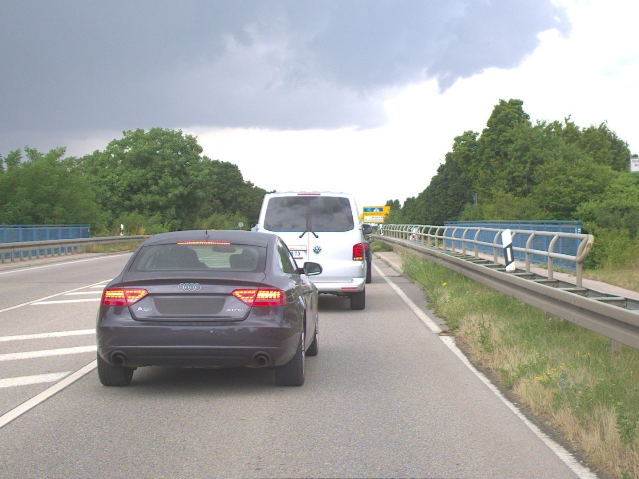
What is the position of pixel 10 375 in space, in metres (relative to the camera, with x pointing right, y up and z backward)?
(-2.96, -1.30, -13.18)

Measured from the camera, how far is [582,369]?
36.4ft

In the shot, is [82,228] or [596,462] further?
[82,228]

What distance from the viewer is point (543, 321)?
52.5 feet

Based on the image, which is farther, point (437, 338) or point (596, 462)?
point (437, 338)

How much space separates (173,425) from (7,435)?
118 centimetres

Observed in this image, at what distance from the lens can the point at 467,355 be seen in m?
15.1

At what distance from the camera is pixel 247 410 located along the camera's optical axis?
10723 millimetres

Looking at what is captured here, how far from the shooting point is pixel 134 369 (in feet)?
39.6

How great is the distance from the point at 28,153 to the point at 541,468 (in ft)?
185

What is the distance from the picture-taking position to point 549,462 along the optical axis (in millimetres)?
8392

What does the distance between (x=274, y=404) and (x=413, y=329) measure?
7.90 m

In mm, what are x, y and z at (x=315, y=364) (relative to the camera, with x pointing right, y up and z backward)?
(-43, -1275, -14086)

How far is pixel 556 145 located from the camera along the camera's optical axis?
222 ft

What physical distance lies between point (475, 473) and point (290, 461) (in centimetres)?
118

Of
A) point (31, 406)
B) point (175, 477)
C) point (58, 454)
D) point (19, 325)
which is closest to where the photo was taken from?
point (175, 477)

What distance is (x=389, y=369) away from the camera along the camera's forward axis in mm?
13775

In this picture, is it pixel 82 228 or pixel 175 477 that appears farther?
pixel 82 228

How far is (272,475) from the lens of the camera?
7943mm

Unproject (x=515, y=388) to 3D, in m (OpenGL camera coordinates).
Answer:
(1.68, -1.27, -11.72)

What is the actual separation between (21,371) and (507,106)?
59.0 m

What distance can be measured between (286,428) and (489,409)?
1.84m

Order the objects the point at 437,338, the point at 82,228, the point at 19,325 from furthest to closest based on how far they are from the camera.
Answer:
1. the point at 82,228
2. the point at 19,325
3. the point at 437,338
